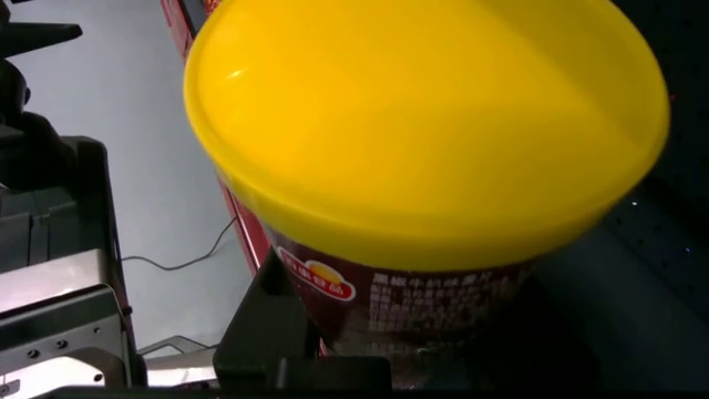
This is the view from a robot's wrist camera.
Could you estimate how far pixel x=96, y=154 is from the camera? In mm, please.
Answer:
527 millimeters
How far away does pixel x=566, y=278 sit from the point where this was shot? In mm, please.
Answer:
311 millimeters
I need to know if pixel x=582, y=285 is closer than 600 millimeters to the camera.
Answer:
yep
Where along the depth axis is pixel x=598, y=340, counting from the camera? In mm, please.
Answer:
285 millimeters
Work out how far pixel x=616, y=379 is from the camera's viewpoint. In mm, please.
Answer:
269 millimeters
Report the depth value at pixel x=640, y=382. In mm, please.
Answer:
266 millimeters
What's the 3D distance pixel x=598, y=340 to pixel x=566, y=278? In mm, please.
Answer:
52 millimeters
